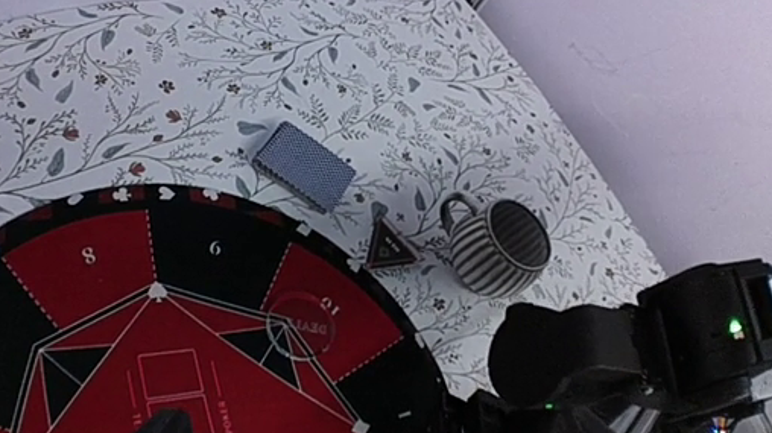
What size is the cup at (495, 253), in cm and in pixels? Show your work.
True size ≈ 9.8 cm
Opposite edges: (495, 201), (495, 297)
Size in the image = 297 - 201 = 96 px
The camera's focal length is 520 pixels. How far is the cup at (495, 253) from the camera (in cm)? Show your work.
Depth = focal length * true size / size in the image = 520 * 9.8 / 96 = 53.1 cm
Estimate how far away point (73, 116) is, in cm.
43.4
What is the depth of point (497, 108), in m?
0.755
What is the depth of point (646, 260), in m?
0.734
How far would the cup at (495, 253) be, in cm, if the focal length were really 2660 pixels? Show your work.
Depth = focal length * true size / size in the image = 2660 * 9.8 / 96 = 271.5 cm
